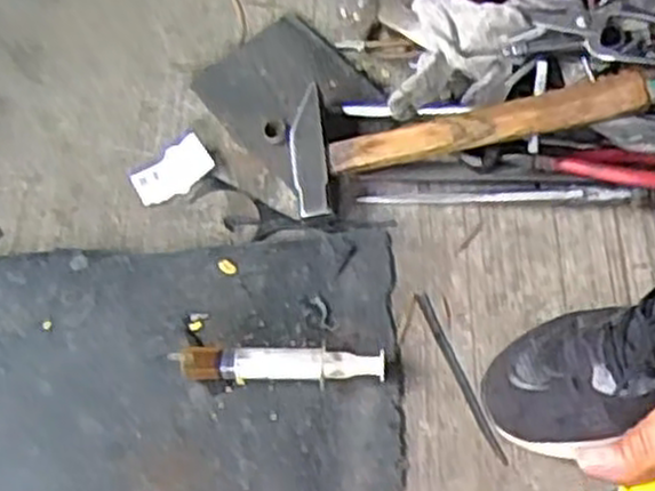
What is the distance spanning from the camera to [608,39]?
0.637 meters

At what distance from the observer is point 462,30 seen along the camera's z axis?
66.2 cm

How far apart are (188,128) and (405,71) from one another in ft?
0.580

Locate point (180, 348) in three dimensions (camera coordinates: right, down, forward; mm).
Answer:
(-100, 70, 610)

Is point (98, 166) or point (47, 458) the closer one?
point (47, 458)

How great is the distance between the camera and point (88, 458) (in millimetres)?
580

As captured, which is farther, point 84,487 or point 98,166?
point 98,166

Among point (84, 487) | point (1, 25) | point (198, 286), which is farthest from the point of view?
point (1, 25)

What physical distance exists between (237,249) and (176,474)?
16.6 centimetres

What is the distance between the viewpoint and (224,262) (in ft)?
2.105

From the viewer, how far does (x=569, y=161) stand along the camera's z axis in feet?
2.132

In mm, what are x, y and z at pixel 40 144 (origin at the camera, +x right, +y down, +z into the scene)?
(-221, -78, 696)

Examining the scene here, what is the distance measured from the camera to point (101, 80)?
720 mm

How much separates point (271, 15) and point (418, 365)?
0.326 meters

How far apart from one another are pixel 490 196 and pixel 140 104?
28.3 cm

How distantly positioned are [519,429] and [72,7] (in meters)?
0.499

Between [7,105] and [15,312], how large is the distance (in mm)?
185

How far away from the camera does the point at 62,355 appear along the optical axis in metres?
0.612

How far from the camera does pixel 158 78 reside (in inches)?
28.87

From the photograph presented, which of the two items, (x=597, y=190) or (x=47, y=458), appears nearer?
(x=47, y=458)

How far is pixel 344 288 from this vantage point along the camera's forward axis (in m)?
0.633

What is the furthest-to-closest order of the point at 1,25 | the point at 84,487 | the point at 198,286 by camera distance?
the point at 1,25
the point at 198,286
the point at 84,487

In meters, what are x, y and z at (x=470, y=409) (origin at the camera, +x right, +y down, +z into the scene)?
(0.094, 0.108, 0.590)
